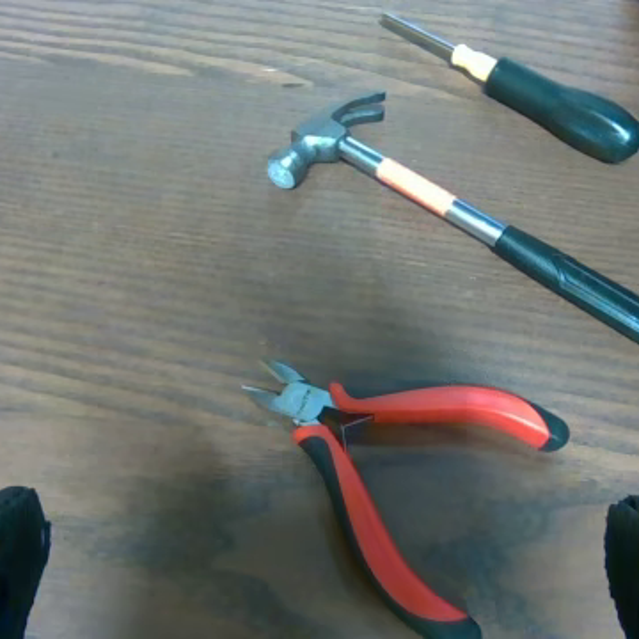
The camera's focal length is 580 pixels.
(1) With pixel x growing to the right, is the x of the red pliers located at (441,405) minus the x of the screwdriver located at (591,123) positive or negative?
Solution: negative
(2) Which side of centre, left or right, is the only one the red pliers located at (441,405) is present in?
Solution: right
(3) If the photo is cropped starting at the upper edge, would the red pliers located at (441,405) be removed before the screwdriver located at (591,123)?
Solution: no
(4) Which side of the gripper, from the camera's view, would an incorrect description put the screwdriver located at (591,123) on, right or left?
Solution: left
